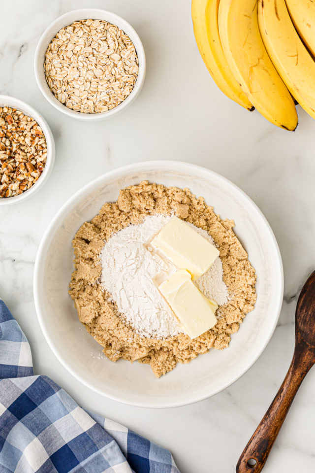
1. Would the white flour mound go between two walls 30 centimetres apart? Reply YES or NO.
YES
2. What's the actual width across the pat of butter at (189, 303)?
roughly 3.2 centimetres
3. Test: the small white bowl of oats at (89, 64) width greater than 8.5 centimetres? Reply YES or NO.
YES
